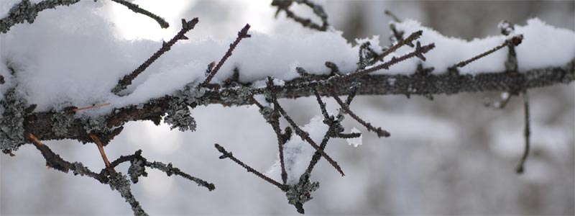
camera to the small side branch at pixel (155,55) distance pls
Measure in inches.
14.7 in.

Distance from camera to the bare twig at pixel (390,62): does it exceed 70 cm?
No.

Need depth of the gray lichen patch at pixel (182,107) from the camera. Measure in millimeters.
402 mm.

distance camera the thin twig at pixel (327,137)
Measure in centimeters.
39.7 cm.

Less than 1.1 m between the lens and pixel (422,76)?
Yes.

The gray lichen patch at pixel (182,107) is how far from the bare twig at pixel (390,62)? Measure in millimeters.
133 mm.

